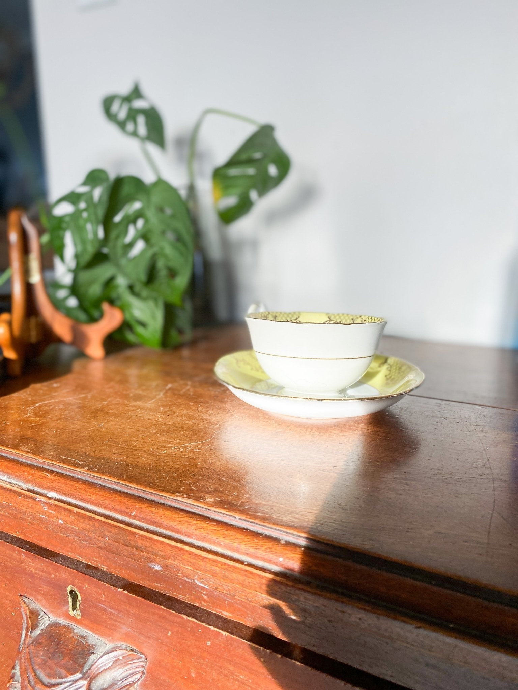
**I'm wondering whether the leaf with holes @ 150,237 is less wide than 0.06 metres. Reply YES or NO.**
NO

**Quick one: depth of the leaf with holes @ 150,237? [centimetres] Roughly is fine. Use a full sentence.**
Looking through the camera, the leaf with holes @ 150,237 is about 68 centimetres away.

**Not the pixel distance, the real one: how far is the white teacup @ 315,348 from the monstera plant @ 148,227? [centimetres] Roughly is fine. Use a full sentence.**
Measured point to point, the white teacup @ 315,348 and the monstera plant @ 148,227 are 30 centimetres apart.

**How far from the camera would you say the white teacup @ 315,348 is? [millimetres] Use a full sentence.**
In this image, the depth of the white teacup @ 315,348 is roughly 441 millimetres.

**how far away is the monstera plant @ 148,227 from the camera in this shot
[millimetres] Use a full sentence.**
The z-distance from the camera to the monstera plant @ 148,227 is 673 millimetres.

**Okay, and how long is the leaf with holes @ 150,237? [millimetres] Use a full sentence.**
The longest side of the leaf with holes @ 150,237 is approximately 143 millimetres.

